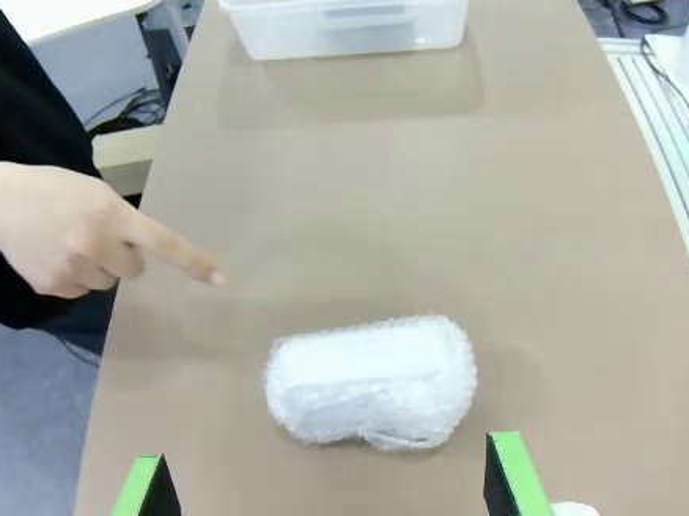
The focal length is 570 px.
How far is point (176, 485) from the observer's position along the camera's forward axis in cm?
45.0

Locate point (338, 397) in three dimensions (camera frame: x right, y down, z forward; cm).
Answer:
(-0.4, 9.9, 39.9)

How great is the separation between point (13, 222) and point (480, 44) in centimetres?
62.2

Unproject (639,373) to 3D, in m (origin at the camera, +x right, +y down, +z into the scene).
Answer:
(0.265, 0.099, 0.460)

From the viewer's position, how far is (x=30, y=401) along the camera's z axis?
1.55 m

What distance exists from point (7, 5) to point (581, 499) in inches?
55.60

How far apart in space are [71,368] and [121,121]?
98.1 cm

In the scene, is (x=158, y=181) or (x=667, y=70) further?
(x=667, y=70)

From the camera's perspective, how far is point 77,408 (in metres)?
1.52

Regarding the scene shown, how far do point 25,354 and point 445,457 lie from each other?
1.64m

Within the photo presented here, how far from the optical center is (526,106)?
65.8 cm

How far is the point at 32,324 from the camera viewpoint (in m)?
0.70

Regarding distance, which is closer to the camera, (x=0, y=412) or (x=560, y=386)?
(x=560, y=386)

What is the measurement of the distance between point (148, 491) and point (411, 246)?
0.45m

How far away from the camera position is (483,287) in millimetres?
528

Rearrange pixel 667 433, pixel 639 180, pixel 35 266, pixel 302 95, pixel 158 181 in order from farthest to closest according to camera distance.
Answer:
pixel 302 95, pixel 158 181, pixel 639 180, pixel 667 433, pixel 35 266

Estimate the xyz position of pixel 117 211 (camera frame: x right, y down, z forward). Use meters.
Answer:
(-0.156, -0.034, 0.374)

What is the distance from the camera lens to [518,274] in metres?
0.53

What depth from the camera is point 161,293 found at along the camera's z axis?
0.56 m

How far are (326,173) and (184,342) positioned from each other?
0.24 metres

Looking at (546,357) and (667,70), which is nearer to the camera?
(546,357)

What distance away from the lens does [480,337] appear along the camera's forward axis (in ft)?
1.64

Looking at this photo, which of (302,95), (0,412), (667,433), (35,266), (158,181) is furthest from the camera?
(0,412)
